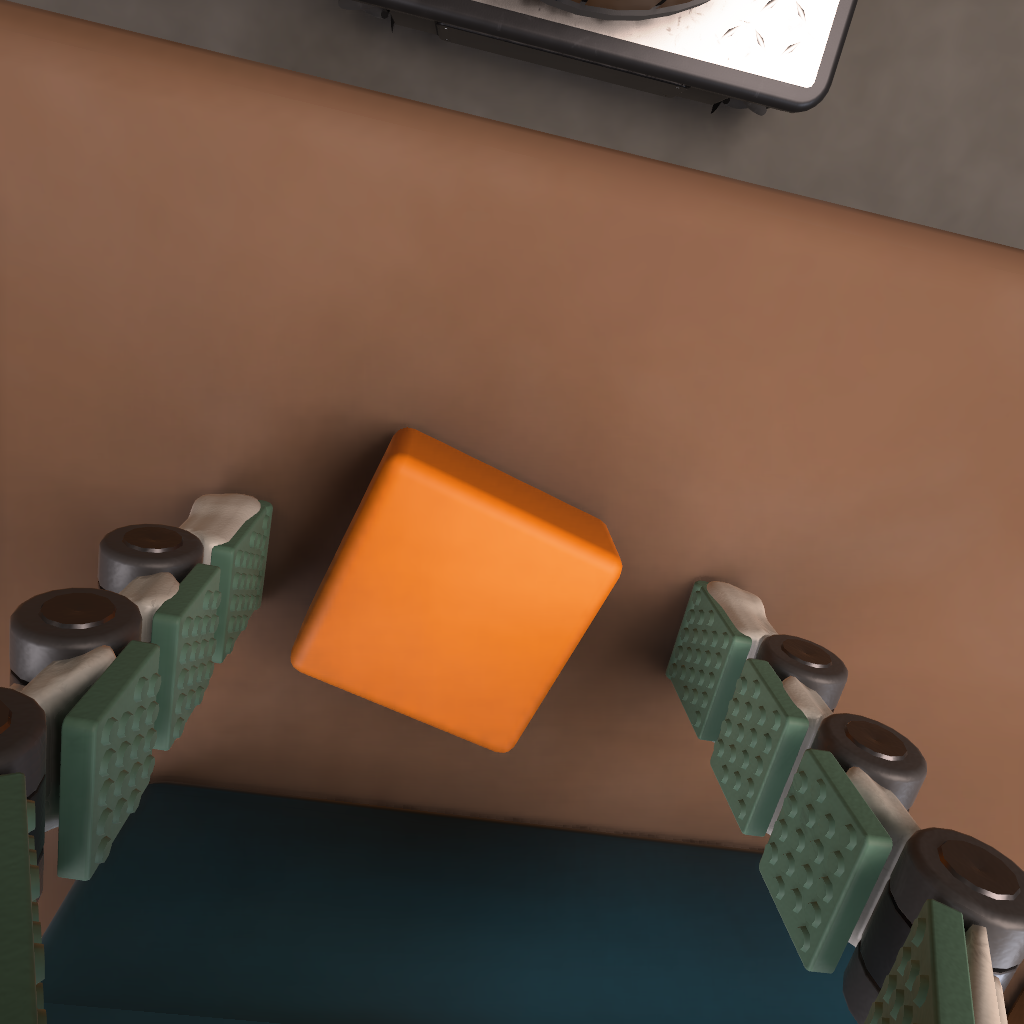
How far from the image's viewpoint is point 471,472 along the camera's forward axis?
139 mm

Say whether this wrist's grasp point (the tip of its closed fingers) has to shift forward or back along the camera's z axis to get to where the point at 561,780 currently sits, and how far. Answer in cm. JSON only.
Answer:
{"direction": "forward", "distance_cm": 3.0}

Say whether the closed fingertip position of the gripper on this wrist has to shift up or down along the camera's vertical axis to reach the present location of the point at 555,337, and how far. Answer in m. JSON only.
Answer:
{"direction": "up", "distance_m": 0.052}

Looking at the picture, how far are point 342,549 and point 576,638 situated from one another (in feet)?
0.142

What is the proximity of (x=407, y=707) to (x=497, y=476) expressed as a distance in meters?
0.045

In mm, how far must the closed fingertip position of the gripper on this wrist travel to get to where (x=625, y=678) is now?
40

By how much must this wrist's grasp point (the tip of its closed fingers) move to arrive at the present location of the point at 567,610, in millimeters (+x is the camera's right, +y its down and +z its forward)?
(16, -3, -10)

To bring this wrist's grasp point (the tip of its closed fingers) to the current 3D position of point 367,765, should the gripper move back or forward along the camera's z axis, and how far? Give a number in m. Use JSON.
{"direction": "forward", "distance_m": 0.026}

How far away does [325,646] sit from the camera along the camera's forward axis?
0.139 m

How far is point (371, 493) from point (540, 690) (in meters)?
0.047

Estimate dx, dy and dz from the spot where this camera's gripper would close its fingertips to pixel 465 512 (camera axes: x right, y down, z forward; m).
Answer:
(-0.002, -0.020, -0.017)

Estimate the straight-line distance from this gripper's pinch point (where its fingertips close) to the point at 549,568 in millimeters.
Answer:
21

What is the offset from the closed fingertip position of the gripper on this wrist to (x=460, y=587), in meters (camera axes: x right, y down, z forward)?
(-0.003, -0.008, -0.012)

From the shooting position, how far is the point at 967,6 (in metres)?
0.836

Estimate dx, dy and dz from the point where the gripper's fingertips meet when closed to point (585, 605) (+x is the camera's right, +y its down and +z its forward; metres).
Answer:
(0.019, -0.004, -0.010)

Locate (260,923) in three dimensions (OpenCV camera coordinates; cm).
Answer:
(-4.5, 7.3, 14.2)

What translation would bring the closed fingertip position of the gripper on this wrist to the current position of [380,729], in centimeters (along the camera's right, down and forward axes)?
(-2.2, 2.6, 2.3)

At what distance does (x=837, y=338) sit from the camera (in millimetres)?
146

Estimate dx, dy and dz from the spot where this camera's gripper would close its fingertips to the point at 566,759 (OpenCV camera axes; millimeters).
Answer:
(18, 34, 28)

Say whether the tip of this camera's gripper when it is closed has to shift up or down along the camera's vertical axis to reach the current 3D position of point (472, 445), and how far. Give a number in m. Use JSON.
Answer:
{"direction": "up", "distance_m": 0.033}
